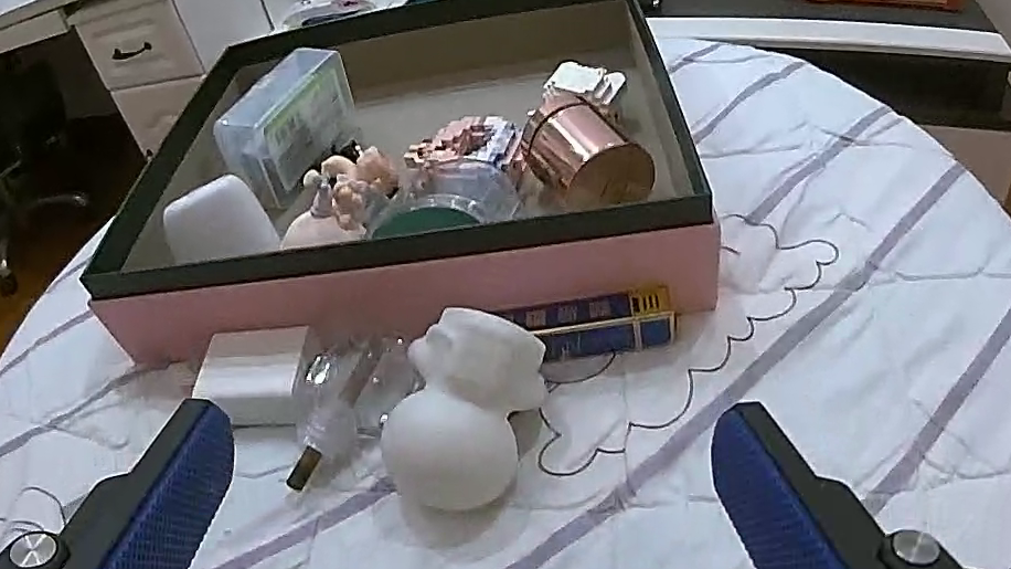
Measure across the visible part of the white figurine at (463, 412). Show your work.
True span ≈ 6.7 cm
Edge pixels: (433, 508), (494, 316)
Span in pixels = √((494 − 433)² + (508 − 316)²) = 201 px
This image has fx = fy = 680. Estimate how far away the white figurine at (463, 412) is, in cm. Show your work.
Depth = focal length × true span ÷ span in pixels = 680 × 6.7 ÷ 201 = 22.7 cm
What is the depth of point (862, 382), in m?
0.217
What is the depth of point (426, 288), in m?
0.264
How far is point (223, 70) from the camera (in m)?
0.438
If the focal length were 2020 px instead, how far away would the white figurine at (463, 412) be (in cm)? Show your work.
Depth = focal length × true span ÷ span in pixels = 2020 × 6.7 ÷ 201 = 67.3 cm
